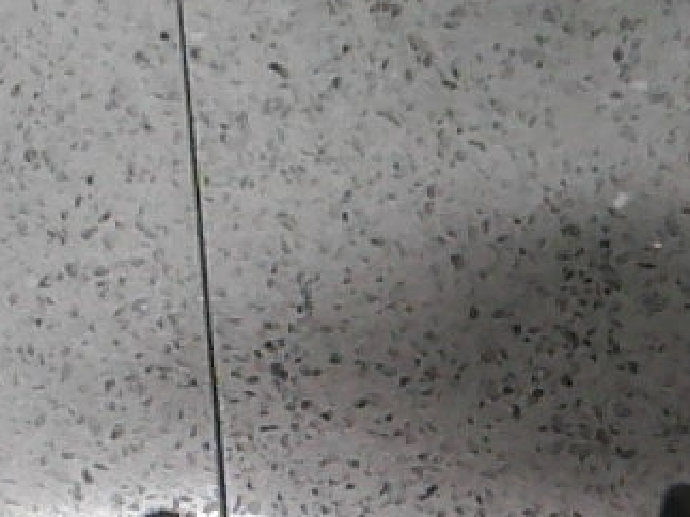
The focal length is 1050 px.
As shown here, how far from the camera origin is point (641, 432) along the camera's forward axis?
0.216 meters

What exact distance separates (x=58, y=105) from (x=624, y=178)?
0.119 meters

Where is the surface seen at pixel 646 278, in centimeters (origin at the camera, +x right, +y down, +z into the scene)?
(6.3, 0.4, 21.7)

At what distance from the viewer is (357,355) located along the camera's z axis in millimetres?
219

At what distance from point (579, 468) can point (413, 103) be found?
0.084 m

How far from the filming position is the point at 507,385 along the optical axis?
0.218 m

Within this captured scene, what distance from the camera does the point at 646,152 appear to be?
0.219 meters

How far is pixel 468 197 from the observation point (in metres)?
0.220

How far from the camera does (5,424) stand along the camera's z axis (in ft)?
0.725

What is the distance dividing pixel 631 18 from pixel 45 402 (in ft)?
0.478

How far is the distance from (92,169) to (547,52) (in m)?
0.098

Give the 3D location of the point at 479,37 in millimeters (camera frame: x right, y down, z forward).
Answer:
(28, -46, 221)

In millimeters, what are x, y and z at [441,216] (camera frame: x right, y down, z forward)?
(20, -9, 220)

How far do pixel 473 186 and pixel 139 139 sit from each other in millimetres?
70

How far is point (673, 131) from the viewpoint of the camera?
21.9 cm

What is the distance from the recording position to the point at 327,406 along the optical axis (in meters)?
0.219

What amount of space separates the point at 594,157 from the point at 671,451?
0.210 feet

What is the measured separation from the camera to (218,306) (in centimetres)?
22.1
